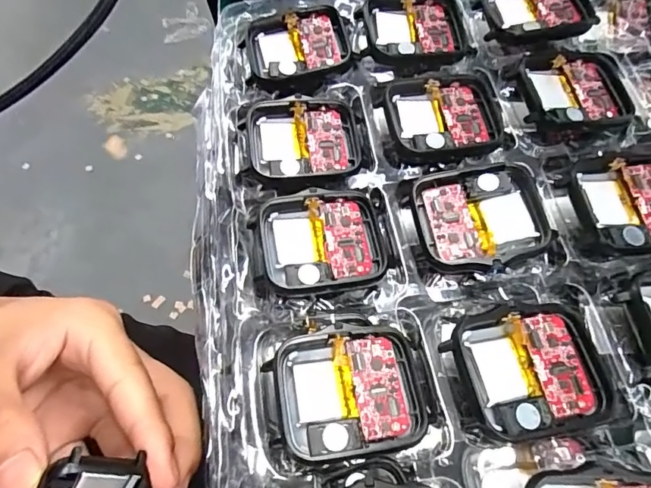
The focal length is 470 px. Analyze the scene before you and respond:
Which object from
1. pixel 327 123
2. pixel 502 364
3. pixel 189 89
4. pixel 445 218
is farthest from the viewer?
pixel 189 89

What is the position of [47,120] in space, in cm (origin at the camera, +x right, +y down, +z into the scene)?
(-68.4, -30.5, 115.5)

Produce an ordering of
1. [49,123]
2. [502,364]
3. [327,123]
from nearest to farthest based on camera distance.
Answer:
1. [502,364]
2. [327,123]
3. [49,123]

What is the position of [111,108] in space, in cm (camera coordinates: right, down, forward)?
(-55.7, -35.1, 122.1)

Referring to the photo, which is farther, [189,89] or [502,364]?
[189,89]

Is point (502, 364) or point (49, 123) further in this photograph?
point (49, 123)

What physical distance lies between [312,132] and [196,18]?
4.536 feet

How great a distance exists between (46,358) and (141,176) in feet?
3.510

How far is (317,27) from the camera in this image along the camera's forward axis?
210mm

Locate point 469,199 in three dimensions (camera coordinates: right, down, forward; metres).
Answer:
(0.053, -0.016, 0.174)

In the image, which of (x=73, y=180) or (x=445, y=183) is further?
(x=73, y=180)

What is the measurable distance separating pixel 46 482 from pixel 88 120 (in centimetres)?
122.5

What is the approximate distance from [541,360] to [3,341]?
7.98 inches

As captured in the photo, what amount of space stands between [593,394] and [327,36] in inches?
6.73

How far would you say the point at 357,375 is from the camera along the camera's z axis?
0.484 ft

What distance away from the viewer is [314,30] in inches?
8.27

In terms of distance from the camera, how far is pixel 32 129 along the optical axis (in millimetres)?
1143

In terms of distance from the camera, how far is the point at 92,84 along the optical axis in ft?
4.159

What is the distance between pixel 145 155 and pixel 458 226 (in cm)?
114.7

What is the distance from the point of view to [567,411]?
0.458ft

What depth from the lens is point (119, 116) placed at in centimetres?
121.9

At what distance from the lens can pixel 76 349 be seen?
201mm

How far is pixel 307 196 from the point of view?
0.573 ft
